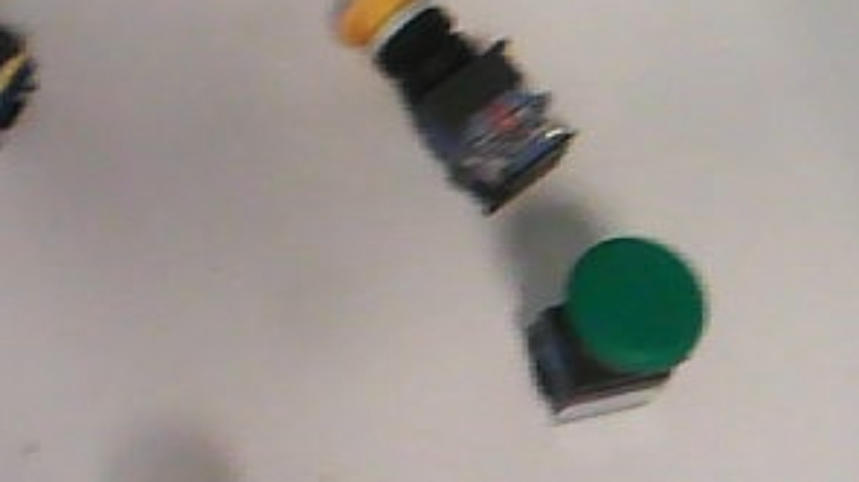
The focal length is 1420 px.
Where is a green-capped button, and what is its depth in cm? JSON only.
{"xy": [634, 294], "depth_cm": 38.3}
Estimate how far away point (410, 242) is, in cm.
46.4
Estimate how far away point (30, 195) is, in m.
0.46
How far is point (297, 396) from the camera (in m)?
0.45
